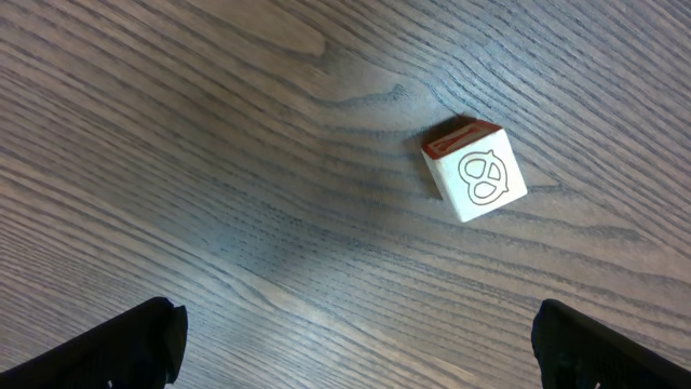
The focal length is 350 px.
Prompt: Up-down offset from the TCP line to the cube, per the wrist camera?
Response: Roughly 2.4 centimeters up.

Prompt: Which side would I find the cube on relative to my fingers, left or right?
Response: Confirmed: right.

Prompt: How far does the TCP still need to travel forward to reach the level of the cube?
Response: About 6.0 centimeters.

